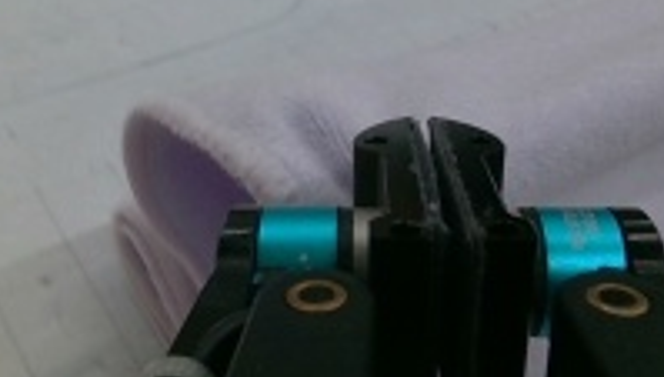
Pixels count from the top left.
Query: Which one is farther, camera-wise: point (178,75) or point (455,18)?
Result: I think point (455,18).
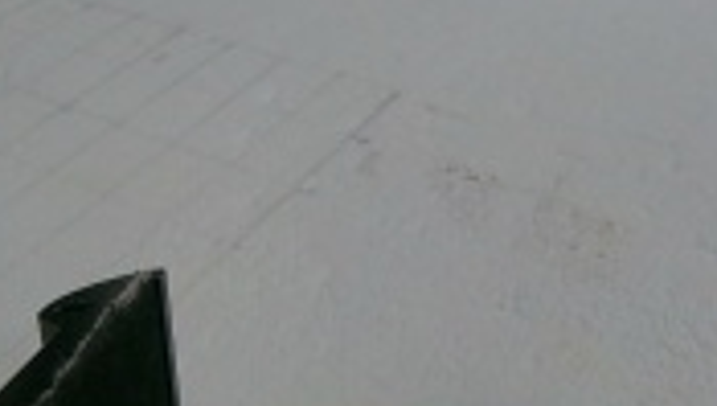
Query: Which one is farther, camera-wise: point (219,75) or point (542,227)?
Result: I think point (219,75).
